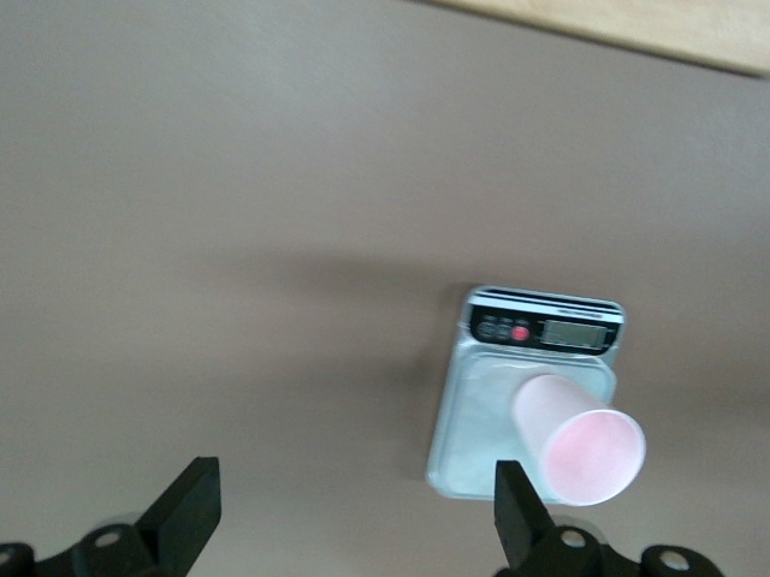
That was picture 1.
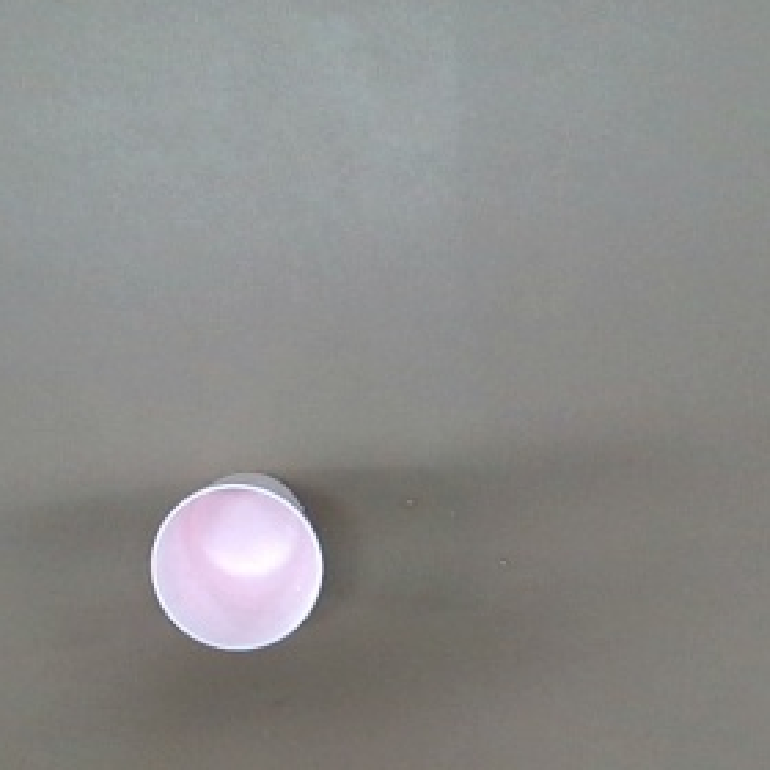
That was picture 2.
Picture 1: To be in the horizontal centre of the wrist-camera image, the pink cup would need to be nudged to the left.
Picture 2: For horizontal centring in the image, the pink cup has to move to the right.
